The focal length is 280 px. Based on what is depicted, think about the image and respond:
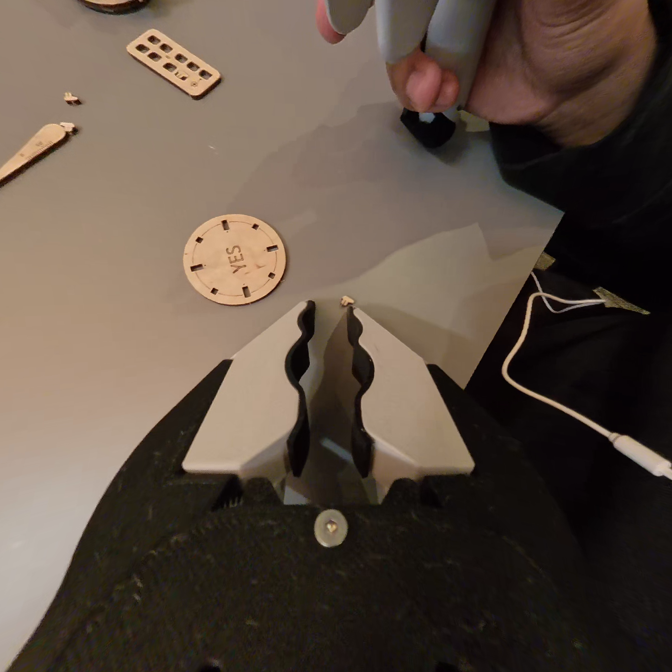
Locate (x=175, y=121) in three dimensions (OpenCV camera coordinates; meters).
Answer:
(-0.095, -0.127, 0.167)

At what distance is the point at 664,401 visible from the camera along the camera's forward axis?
0.116m

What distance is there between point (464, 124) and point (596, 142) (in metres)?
0.083

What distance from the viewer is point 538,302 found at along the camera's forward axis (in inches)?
7.82

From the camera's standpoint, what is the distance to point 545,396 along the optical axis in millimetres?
150

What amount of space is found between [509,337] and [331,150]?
16.0cm

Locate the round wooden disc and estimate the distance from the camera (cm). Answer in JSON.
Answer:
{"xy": [235, 259], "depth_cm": 15.2}

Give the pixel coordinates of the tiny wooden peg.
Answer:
[346,300]

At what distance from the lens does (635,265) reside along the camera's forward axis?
8.67 inches

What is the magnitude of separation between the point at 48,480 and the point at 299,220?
16.9 cm

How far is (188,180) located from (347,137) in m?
0.101

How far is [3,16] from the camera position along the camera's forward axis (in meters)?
0.168

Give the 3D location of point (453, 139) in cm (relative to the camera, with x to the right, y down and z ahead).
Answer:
(8.0, -13.5, 19.3)

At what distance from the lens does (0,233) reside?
14.0 centimetres

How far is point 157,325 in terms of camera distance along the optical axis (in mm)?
140

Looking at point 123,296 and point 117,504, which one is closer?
point 117,504

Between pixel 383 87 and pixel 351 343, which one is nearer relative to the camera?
pixel 351 343

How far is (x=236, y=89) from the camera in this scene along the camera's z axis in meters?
0.178

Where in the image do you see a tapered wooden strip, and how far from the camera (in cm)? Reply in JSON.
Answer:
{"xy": [34, 152], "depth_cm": 14.9}

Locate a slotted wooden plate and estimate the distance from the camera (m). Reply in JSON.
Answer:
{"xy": [174, 64], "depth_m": 0.173}

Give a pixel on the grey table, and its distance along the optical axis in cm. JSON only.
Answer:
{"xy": [109, 327], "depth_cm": 13.7}

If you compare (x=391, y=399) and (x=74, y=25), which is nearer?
(x=391, y=399)
